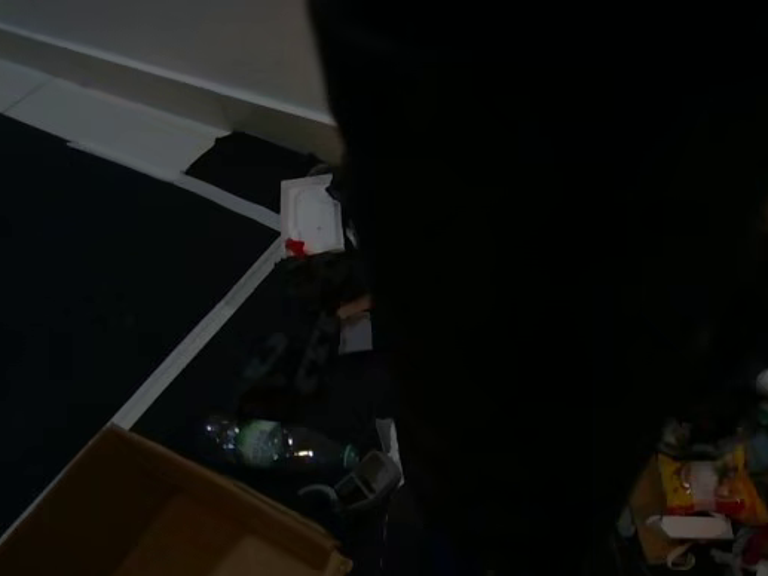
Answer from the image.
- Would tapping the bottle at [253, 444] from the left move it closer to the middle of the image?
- Yes.
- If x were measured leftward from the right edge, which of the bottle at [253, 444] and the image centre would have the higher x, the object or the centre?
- The object.
